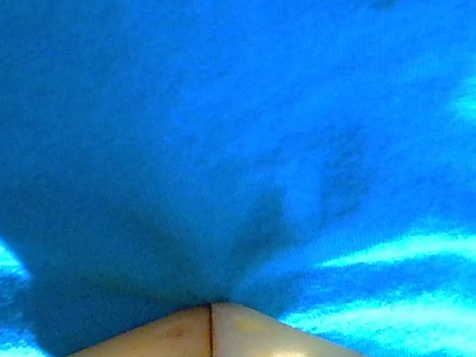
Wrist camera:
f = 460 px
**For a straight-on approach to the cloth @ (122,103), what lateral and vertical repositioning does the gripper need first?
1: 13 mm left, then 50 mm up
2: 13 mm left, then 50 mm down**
1

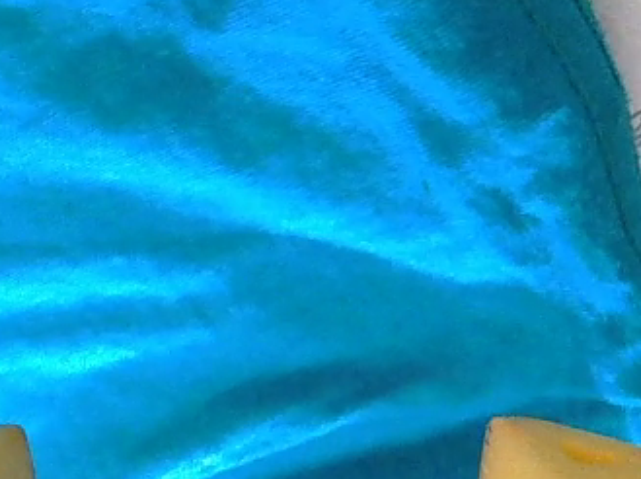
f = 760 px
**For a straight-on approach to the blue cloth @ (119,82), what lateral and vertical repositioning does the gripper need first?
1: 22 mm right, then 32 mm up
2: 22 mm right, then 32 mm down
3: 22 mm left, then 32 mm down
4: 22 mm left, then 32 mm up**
4

